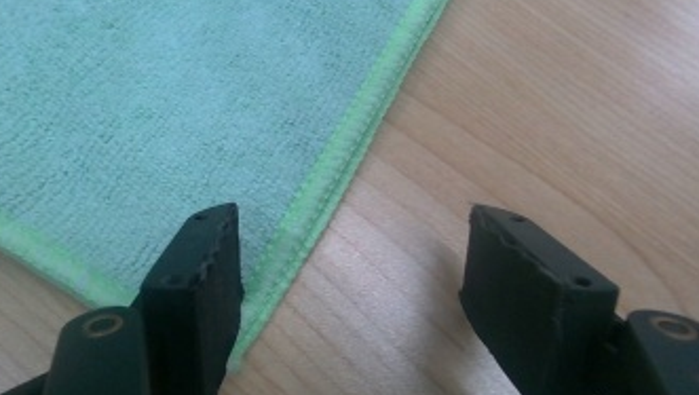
depth at the point at [1, 66]: 12.6 cm
farther one between the point at [406, 1] and the point at [284, 201]: The point at [406, 1]
range to the point at [315, 93]: 13.3 cm
depth to the point at [588, 220]: 12.5 cm
